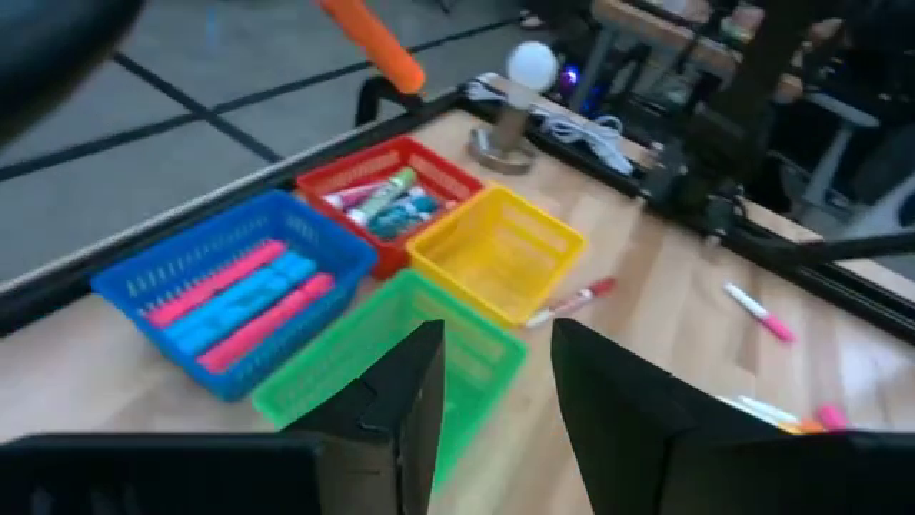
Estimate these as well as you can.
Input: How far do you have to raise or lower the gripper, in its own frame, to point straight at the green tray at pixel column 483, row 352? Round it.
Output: Down by 13 cm
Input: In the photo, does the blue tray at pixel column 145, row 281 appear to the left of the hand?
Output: Yep
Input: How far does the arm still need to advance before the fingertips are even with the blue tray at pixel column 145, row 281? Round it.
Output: 19 cm
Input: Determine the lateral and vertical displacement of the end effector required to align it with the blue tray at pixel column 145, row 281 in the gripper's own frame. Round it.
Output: Left by 23 cm / down by 6 cm
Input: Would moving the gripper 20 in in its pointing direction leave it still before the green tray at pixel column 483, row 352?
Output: Nope
